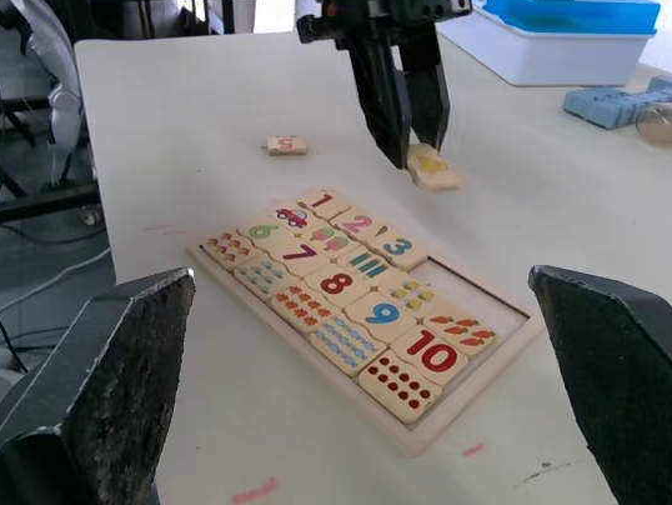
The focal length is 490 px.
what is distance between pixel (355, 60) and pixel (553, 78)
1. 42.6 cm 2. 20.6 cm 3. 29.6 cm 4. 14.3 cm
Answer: 1.
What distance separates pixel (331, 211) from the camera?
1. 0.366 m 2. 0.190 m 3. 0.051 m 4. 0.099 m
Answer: 1.
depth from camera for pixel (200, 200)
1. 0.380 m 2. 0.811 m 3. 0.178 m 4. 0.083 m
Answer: 1.
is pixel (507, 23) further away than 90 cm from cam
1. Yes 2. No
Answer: 2.
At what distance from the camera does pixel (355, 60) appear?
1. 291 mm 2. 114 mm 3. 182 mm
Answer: 1.
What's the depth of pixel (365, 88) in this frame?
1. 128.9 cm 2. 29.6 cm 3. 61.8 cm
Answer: 2.
